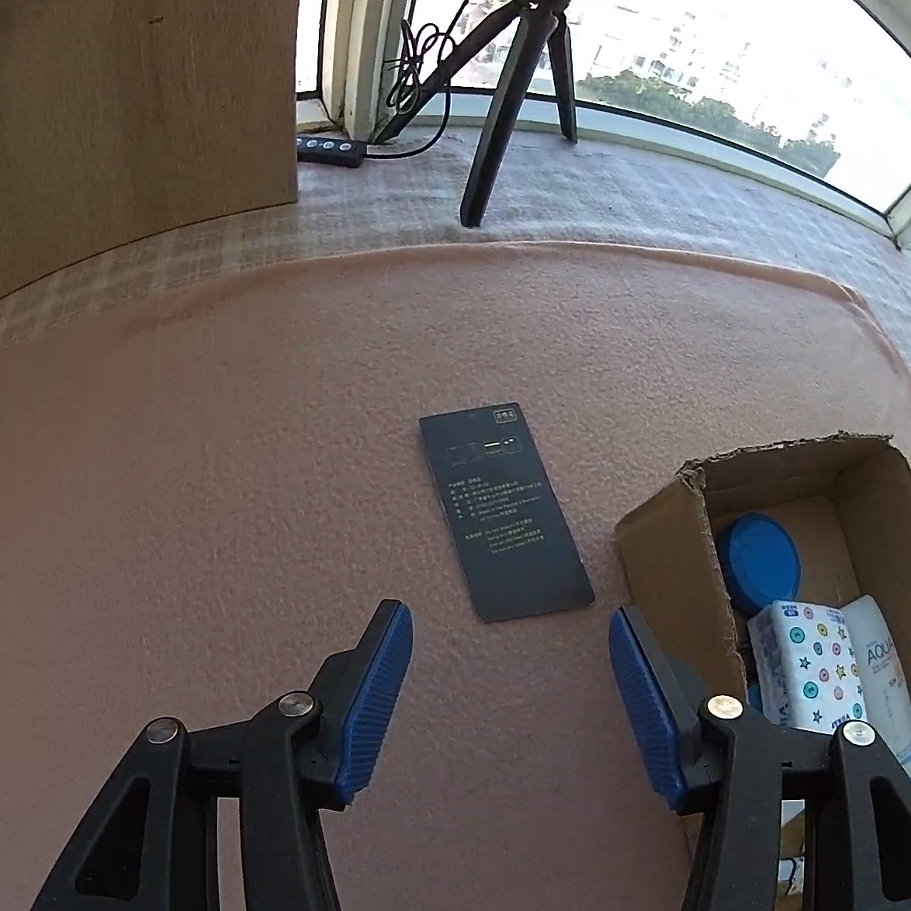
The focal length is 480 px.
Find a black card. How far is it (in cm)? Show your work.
Position in the image: (505, 513)
Edge pixels: (472, 408), (538, 616)
Apparent size = sqrt((538 - 472)**2 + (616 - 408)**2) = 218 px
Physical size ~ 9.7 cm
Distance = focal length * physical size / apparent size = 480 * 9.7 / 218 = 21.4 cm
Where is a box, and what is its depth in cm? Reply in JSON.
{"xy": [664, 532], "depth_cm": 16.9}
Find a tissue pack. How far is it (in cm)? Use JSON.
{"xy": [812, 672], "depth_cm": 15.9}
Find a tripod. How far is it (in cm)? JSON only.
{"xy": [509, 90], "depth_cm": 21.9}
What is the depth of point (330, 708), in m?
0.078
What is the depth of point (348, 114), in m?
0.278
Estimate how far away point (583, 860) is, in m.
0.154
